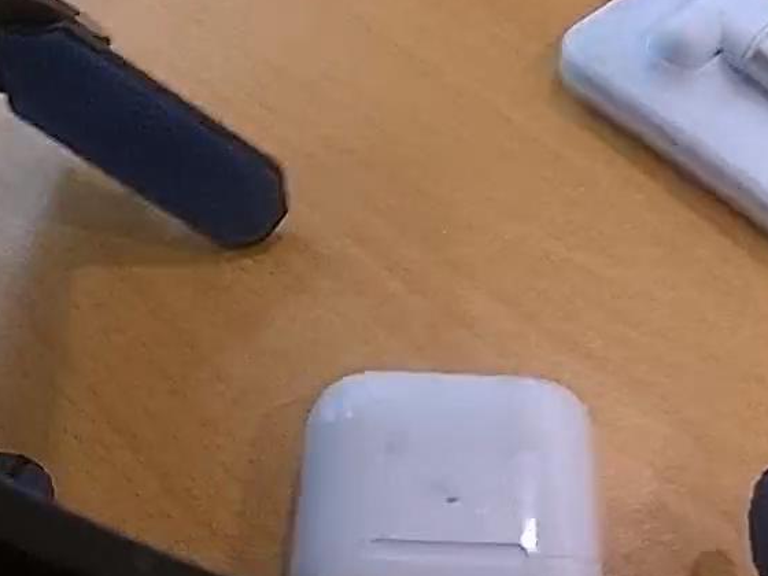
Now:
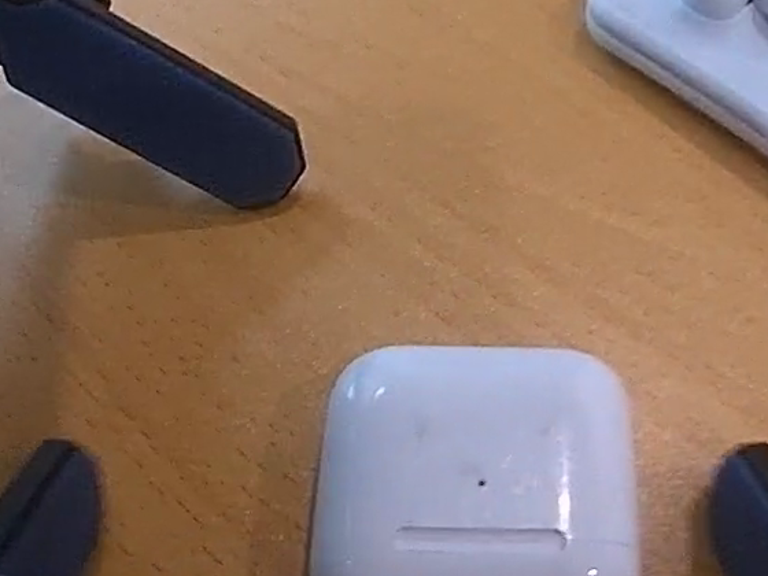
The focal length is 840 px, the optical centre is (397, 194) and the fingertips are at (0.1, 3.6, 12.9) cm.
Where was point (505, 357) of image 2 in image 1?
[475, 383]
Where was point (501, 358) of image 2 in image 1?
[471, 384]
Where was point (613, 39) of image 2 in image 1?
[585, 87]
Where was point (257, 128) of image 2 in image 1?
[243, 167]
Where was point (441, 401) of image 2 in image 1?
[414, 422]
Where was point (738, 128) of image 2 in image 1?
[702, 174]
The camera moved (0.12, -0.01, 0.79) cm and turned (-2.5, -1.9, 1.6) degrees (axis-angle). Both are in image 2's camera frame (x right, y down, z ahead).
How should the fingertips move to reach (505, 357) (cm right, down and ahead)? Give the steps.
In image 1: (475, 383)
Lens distortion: too large to triangulate
Depth ≈ 11.1 cm
Right of the camera = (x - centre x) * depth / focal length = (505 - 397) * 11.1 / 840 = 1.4 cm
Down from the camera = (y - centre y) * depth / focal length = (357 - 194) * 11.1 / 840 = 2.2 cm
Offset = (right, down, depth) - fingertips = (1.4, 2.2, 11.1) - (0.1, 3.6, 12.9) = (1.3, -1.4, -1.8) cm
Between the fingers? no
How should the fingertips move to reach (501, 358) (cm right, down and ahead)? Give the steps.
In image 1: (471, 384)
Lens distortion: too large to triangulate
Depth ≈ 11.1 cm
Right of the camera = (x - centre x) * depth / focal length = (501 - 397) * 11.1 / 840 = 1.4 cm
Down from the camera = (y - centre y) * depth / focal length = (358 - 194) * 11.1 / 840 = 2.2 cm
Offset = (right, down, depth) - fingertips = (1.4, 2.2, 11.1) - (0.1, 3.6, 12.9) = (1.3, -1.4, -1.8) cm
Between the fingers? no
